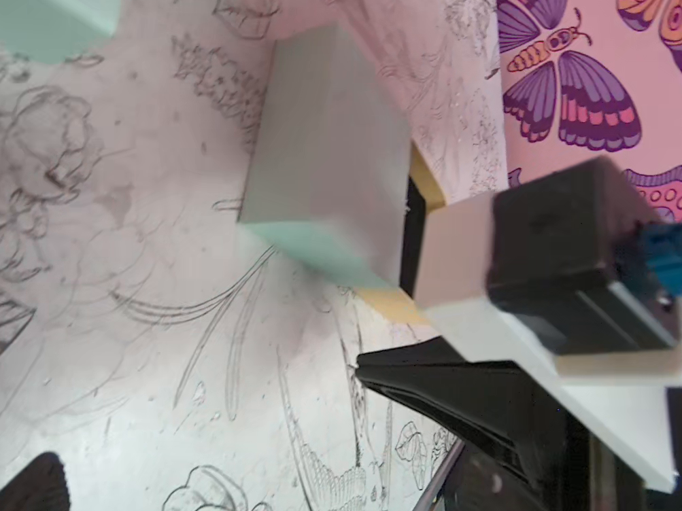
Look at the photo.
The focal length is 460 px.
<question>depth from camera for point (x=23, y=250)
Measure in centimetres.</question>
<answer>12 centimetres</answer>
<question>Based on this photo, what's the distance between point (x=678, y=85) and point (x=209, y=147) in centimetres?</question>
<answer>67 centimetres</answer>
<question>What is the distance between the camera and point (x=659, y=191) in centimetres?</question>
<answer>66 centimetres</answer>
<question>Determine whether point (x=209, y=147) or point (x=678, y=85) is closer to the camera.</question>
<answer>point (x=209, y=147)</answer>
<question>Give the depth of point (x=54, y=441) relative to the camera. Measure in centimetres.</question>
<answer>13 centimetres</answer>
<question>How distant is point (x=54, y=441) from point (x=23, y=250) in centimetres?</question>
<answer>5 centimetres</answer>
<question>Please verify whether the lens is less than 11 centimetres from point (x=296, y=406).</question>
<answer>no</answer>
